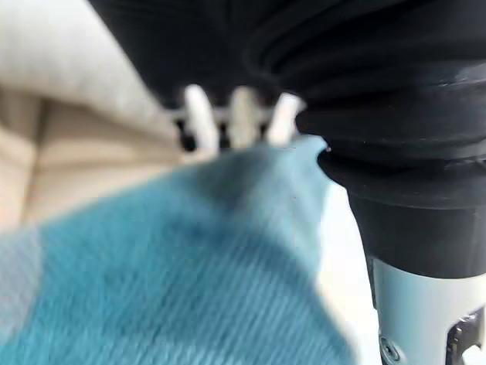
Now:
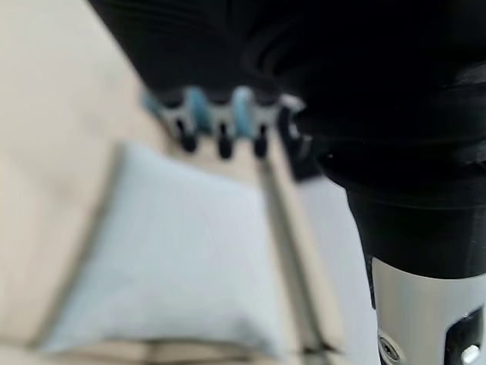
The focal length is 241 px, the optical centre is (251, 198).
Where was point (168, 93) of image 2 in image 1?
on the gripper
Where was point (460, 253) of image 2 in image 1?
on the gripper
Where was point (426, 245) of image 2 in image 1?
on the gripper
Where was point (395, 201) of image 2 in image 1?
on the gripper
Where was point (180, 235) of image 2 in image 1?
out of view
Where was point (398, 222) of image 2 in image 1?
on the gripper
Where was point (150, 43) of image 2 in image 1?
on the gripper
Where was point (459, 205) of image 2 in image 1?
on the gripper
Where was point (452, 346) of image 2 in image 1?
on the gripper
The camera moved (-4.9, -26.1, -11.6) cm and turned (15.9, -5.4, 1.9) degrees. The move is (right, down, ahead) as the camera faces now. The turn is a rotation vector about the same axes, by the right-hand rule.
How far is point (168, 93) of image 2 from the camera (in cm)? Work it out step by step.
Same point in image 1: it moves with the camera, so can't triangulate
Depth ≈ 9.3 cm
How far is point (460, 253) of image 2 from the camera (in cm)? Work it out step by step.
Same point in image 1: it moves with the camera, so can't triangulate
Depth ≈ 8.3 cm
